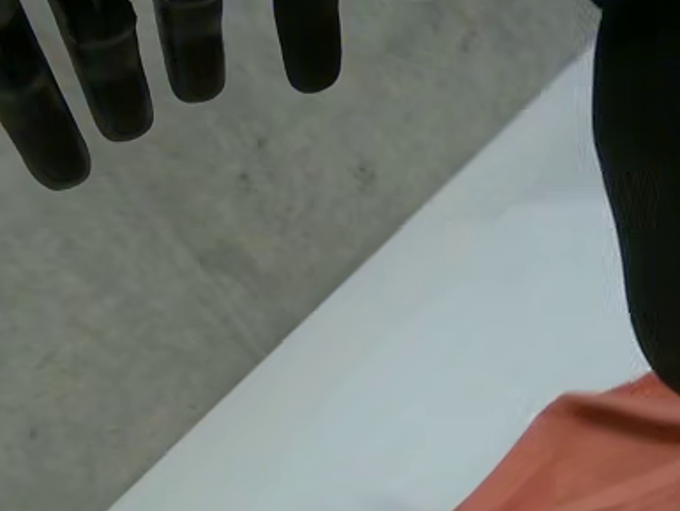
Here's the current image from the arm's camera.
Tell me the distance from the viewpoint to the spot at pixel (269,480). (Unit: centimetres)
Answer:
48.0 cm
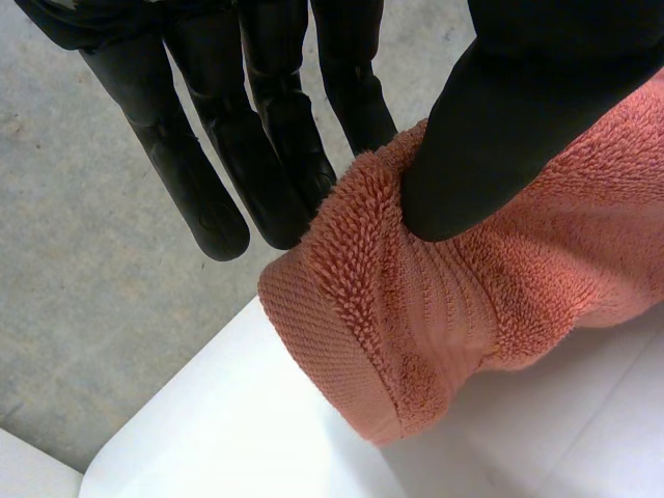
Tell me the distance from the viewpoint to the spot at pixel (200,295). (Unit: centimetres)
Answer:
67.1 cm
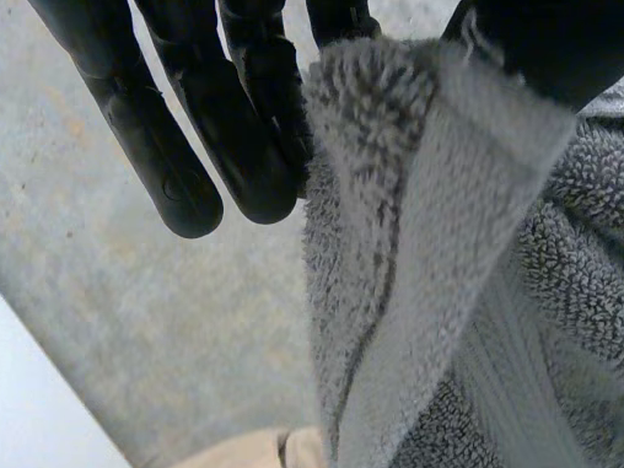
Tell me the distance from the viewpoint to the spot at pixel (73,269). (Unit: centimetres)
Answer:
69.5 cm
